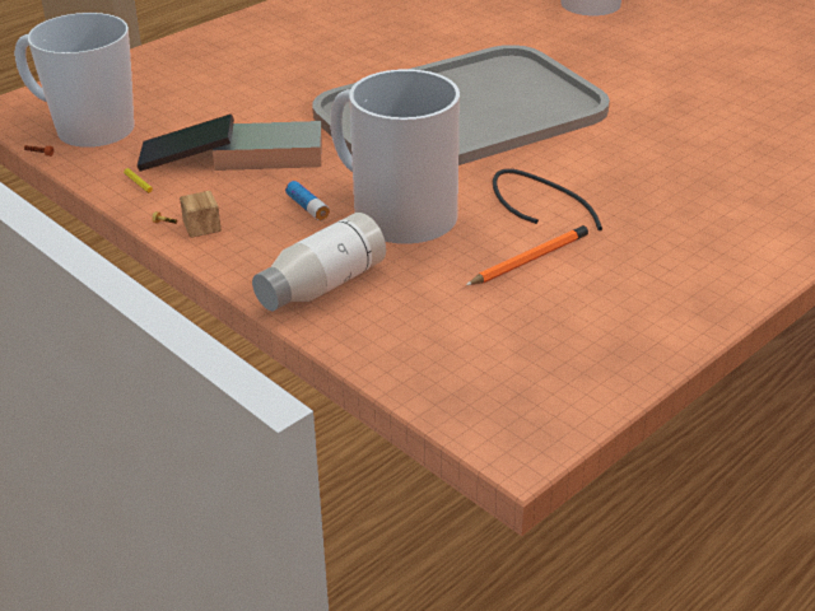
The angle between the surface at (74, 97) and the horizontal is 85°.
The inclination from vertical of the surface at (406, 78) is 1°.
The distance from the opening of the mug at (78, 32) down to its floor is 95 millimeters.
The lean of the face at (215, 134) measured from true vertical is 74°.
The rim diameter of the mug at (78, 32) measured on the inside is 85 millimeters.
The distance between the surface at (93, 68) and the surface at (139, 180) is 109 millimeters.
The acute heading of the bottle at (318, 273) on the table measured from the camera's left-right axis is 44°.
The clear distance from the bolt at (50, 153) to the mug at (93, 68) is 18 millimeters.
